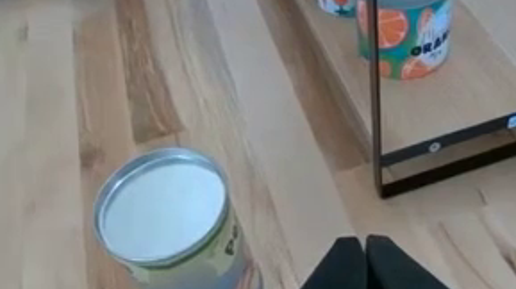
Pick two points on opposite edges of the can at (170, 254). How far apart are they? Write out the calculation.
True size ≈ 5.8 cm
Edges: (136, 282), (230, 208)
Size in pixels = √((230 − 136)² + (282 − 208)²) = 120 px
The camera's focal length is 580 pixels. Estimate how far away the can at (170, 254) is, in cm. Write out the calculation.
Depth = focal length × true size ÷ size in pixels = 580 × 5.8 ÷ 120 = 28.0 cm
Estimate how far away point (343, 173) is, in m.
0.405
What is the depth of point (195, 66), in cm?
49.7
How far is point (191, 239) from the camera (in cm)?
27.3
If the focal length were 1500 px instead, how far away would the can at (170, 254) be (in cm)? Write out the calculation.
Depth = focal length × true size ÷ size in pixels = 1500 × 5.8 ÷ 120 = 72.5 cm
